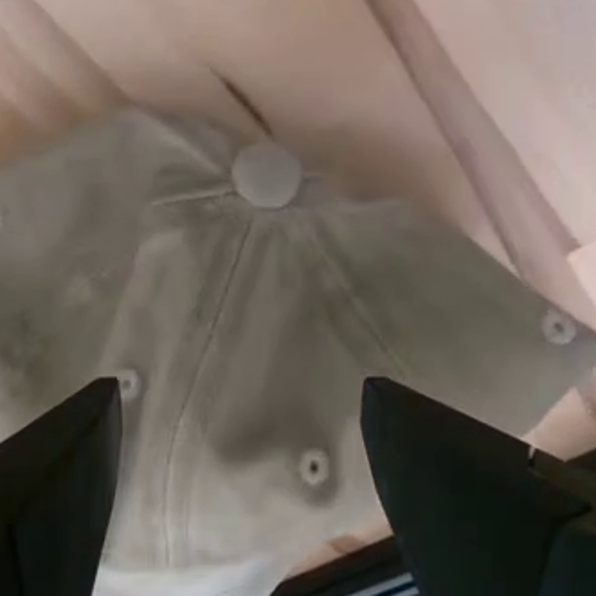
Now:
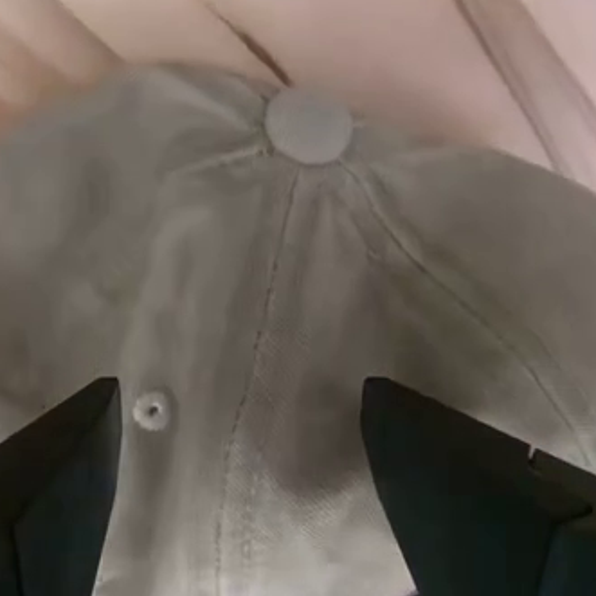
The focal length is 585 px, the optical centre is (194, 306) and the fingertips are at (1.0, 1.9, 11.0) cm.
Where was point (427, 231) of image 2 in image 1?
[354, 268]
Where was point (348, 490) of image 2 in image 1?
[268, 462]
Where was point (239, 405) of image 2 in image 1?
[188, 389]
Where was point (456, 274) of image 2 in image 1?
[369, 306]
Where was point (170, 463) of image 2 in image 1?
[136, 425]
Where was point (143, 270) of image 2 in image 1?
[127, 273]
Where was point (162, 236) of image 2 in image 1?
[143, 249]
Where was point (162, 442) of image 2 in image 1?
[132, 409]
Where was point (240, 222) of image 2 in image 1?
[204, 248]
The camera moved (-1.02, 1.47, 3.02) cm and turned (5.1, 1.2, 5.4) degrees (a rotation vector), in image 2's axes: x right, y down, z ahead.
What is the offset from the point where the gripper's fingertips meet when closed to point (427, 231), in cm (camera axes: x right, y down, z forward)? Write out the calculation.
Same point in image 1: (354, 268)
Lens distortion: small
With the camera's turn undone = (354, 268) rotated by (-5.1, -1.2, -5.4) degrees = (339, 306)
Shift in x = 339 - 427 = -88 px
Pixels from centre = 339 - 194 = 145 px
Depth = (focal length * move right - pixels from centre * move ahead) / shift = (585 * (-1.02) - 145 * 3.02) / (-88) = (-596.7 - 437.9) / (-88) = -1034.6 / (-88) = 11.8 cm
Right of the camera = (x - centre x) * depth / focal length = (427 - 194) * 11.8 / 585 = 4.7 cm
Down from the camera = (y - centre y) * depth / focal length = (231 - 306) * 11.8 / 585 = -1.5 cm
From the fingertips = (right, down, depth) - fingertips = (4.7, -1.5, 11.8) - (1.0, 1.9, 11.0) = (3.7, -3.4, 0.8) cm
Is that point where the fingertips would close? no
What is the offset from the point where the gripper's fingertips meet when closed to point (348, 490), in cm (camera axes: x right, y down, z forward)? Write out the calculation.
Same point in image 1: (268, 462)
Lens distortion: small
With the camera's turn undone = (268, 462) rotated by (-5.1, -1.2, -5.4) degrees = (275, 511)
Shift in x = 275 - 348 = -73 px
Pixels from centre = 275 - 194 = 81 px
Depth = (focal length * move right - pixels from centre * move ahead) / shift = (585 * (-1.02) - 81 * 3.02) / (-73) = (-596.7 - 244.62) / (-73) = -841.32 / (-73) = 11.5 cm
Right of the camera = (x - centre x) * depth / focal length = (348 - 194) * 11.5 / 585 = 3.0 cm
Down from the camera = (y - centre y) * depth / focal length = (490 - 306) * 11.5 / 585 = 3.6 cm
From the fingertips = (right, down, depth) - fingertips = (3.0, 3.6, 11.5) - (1.0, 1.9, 11.0) = (2.0, 1.7, 0.5) cm
Is that point where the fingertips would close? no
